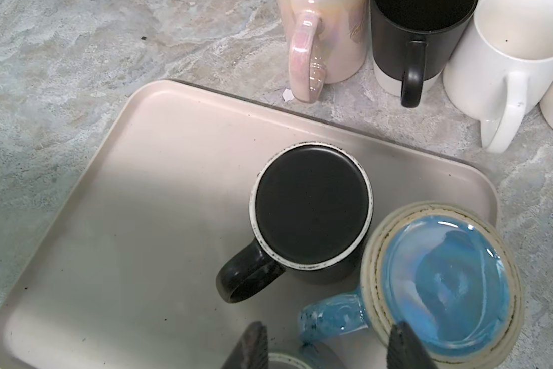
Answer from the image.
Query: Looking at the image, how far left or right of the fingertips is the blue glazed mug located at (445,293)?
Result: right 6.3 cm
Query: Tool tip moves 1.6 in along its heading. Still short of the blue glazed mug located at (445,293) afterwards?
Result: yes
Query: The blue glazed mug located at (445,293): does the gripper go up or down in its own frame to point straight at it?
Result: down
